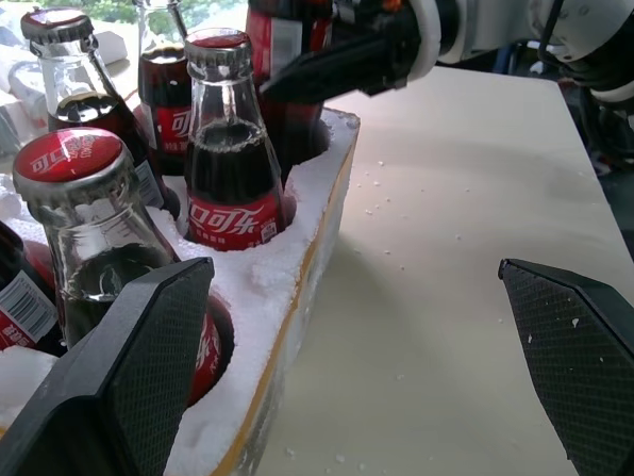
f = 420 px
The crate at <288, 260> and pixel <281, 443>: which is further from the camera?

Pixel <281, 443>.

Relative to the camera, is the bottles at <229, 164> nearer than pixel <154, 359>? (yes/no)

No.

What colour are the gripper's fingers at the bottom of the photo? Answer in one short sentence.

The gripper's fingers are black.

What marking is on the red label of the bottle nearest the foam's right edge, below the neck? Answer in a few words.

White Chinese lettering

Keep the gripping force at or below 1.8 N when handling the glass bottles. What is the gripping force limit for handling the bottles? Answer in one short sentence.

The gripping force limit is 1.8 N.

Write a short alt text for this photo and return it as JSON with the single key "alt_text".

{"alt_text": "A robot gripper beside glass cola bottles held in a white foam tray on a pale table"}

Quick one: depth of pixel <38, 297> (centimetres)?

16.0 cm.

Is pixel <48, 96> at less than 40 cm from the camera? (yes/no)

Yes.

